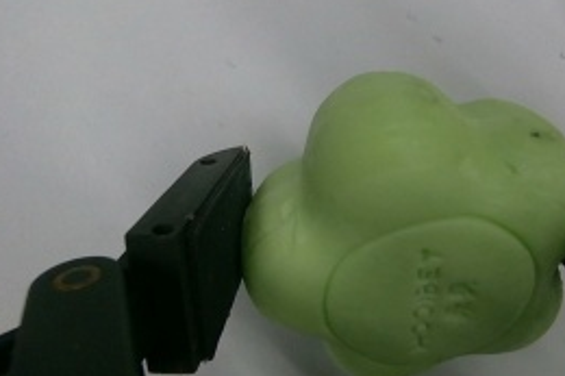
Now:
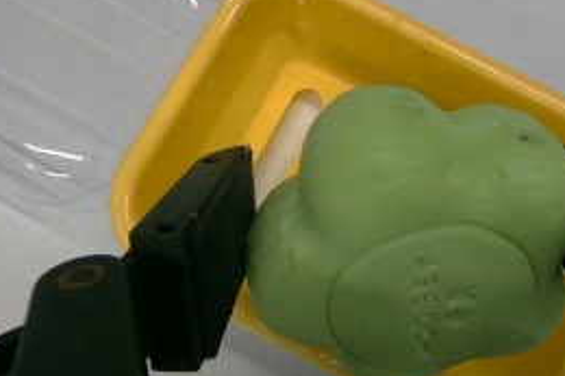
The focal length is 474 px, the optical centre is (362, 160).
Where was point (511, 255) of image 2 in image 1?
moved
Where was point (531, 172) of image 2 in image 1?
moved
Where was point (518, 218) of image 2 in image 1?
moved
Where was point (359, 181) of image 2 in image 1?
moved
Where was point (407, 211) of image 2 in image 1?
moved
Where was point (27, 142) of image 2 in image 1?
out of view
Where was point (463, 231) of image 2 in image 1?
moved
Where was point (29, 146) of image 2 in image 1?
out of view
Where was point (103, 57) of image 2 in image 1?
out of view
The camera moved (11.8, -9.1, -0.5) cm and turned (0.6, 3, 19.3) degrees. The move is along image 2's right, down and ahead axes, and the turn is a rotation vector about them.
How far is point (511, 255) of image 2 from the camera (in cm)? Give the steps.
In image 1: it moved, so can't triangulate
Depth by eye ≈ 7.4 cm
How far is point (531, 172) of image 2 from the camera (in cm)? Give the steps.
In image 1: it moved, so can't triangulate
Depth by eye ≈ 7.4 cm
